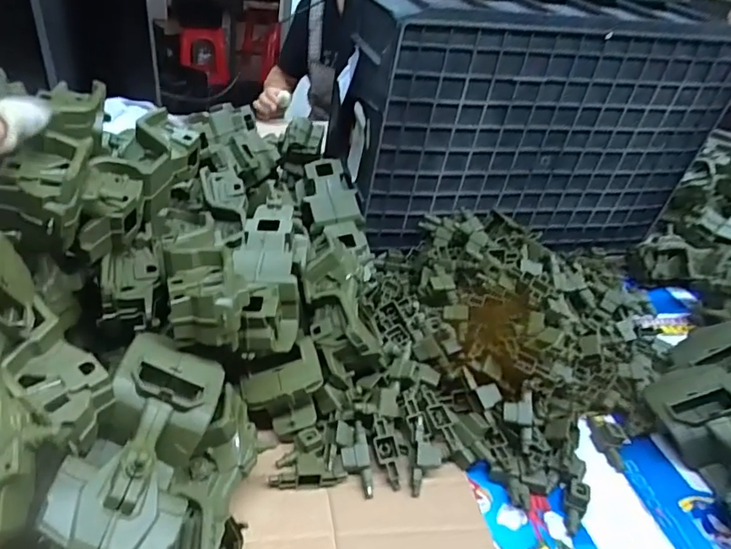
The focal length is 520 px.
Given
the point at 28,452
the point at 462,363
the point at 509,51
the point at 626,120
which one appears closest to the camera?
the point at 28,452

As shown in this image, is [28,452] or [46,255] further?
[46,255]

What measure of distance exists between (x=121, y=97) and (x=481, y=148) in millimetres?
841

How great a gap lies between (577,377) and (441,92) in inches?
14.34

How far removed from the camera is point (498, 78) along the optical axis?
640mm

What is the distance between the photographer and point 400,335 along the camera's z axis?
580mm

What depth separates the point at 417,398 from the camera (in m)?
0.518

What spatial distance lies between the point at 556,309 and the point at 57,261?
1.656 ft

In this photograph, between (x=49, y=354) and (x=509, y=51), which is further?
(x=509, y=51)

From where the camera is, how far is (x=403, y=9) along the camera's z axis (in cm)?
57.6

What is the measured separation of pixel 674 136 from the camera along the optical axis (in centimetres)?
78.5

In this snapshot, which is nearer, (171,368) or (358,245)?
(171,368)

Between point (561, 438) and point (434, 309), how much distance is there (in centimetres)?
17.7

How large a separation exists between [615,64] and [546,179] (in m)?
0.156

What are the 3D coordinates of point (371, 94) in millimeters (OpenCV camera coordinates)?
(4, -217, 633)

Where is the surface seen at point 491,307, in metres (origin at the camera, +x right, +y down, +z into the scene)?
(0.127, 0.035, 0.557)

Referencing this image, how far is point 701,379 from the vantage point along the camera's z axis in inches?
22.66

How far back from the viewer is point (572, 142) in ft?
2.403

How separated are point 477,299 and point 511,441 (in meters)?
0.146

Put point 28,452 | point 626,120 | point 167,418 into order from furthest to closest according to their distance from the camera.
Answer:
point 626,120 → point 167,418 → point 28,452

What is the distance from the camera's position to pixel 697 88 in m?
0.736

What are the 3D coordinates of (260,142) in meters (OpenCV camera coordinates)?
(-0.163, -0.204, 0.784)

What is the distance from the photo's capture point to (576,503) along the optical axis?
0.479 meters
